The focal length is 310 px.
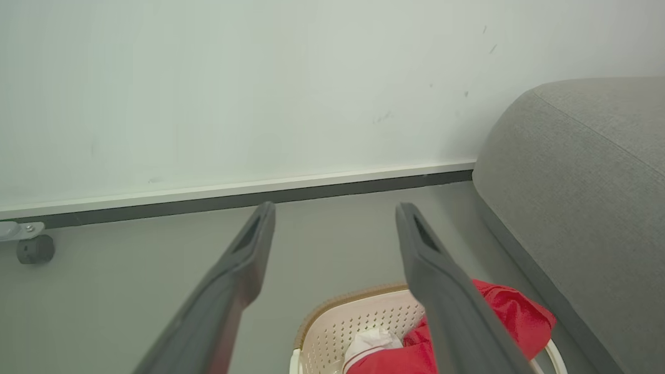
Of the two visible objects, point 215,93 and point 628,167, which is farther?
point 215,93

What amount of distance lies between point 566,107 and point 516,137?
0.083 meters

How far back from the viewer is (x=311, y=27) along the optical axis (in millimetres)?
526

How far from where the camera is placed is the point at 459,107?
68.5 cm

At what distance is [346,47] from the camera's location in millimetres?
558

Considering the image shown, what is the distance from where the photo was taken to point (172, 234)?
25.62 inches

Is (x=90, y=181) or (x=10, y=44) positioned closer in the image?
(x=10, y=44)

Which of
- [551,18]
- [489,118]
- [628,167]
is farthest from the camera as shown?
[489,118]

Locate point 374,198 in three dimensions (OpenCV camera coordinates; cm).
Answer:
(10.7, 3.0, 76.6)

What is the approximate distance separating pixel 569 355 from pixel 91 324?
81.4cm

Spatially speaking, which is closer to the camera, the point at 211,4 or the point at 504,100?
the point at 211,4

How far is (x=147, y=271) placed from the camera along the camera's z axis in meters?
0.580

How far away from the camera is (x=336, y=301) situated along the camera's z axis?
39.4 cm

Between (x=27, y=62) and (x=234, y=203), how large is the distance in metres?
0.428

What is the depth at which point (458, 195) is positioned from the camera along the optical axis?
30.82 inches

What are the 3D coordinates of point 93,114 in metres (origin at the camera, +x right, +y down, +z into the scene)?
(-0.425, -0.130, 0.532)

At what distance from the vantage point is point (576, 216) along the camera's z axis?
1.395ft

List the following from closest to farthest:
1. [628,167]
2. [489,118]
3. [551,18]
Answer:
[628,167] < [551,18] < [489,118]

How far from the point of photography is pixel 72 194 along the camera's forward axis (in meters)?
0.610

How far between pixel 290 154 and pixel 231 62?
0.214 m

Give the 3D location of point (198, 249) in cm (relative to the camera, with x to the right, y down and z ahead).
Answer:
(-27.9, 13.1, 62.7)

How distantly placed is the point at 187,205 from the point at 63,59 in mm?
340

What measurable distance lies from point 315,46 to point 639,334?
0.633m
